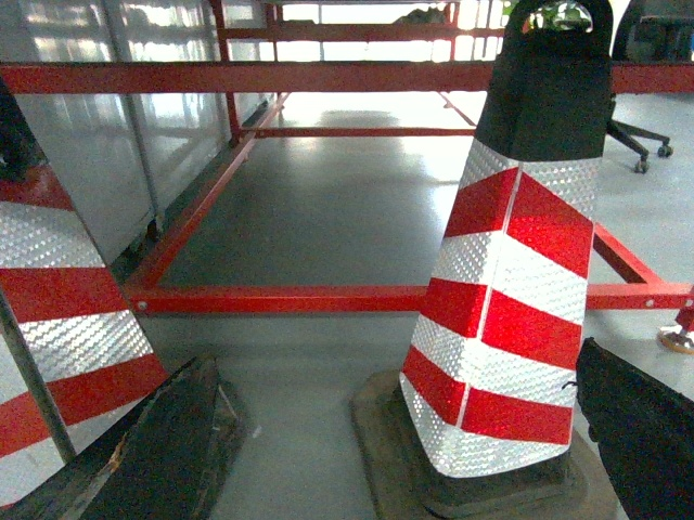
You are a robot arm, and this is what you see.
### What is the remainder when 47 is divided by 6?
The remainder is 5.

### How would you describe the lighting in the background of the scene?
The background is brightly lit, with strong light reflecting off the glossy floor.

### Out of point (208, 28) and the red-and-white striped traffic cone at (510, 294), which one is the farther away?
point (208, 28)

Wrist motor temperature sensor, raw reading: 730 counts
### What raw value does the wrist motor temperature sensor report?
730 counts

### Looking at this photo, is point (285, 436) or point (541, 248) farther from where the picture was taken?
point (285, 436)

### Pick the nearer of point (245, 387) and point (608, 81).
point (608, 81)

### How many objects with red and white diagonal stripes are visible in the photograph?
Two objects with red and white diagonal stripes are visible.

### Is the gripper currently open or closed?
It is open.

